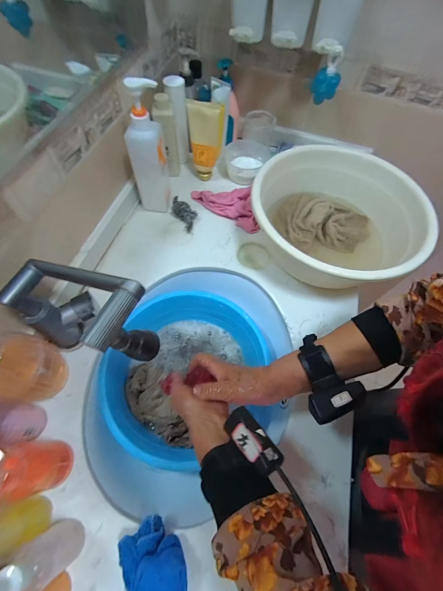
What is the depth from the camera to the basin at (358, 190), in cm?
54.6
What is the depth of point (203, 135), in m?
0.598
